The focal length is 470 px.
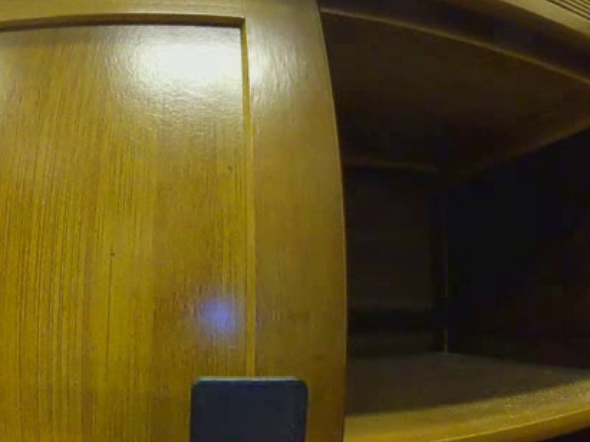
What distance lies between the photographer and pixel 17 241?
0.13 m

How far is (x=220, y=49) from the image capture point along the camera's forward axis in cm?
16.1

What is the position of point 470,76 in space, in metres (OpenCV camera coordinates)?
(0.110, -0.100, 0.255)

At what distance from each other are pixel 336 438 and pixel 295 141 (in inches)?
4.64

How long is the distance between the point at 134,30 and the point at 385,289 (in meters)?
0.44

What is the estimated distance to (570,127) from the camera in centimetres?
31.6

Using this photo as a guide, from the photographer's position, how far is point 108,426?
0.12 metres

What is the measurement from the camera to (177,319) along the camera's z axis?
137 mm

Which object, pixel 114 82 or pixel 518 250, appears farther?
pixel 518 250

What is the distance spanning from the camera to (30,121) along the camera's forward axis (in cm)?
13.6

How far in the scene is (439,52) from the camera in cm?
22.6

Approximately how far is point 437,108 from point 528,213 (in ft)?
0.54

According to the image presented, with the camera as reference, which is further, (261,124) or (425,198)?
(425,198)

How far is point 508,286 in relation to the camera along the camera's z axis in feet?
1.39

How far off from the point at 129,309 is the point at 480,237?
0.43m

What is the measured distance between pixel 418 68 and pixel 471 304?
1.090 feet

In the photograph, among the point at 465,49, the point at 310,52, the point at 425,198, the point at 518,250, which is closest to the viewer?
the point at 310,52

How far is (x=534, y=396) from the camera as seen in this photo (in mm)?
233

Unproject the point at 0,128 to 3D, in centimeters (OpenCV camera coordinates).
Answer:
(-9.8, -4.0, 13.2)

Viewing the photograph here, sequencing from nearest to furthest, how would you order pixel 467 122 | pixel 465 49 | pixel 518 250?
1. pixel 465 49
2. pixel 467 122
3. pixel 518 250

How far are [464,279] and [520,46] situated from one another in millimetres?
343

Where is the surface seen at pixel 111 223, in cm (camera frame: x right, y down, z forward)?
(-5.8, 0.0, 13.8)

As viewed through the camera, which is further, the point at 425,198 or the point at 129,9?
the point at 425,198
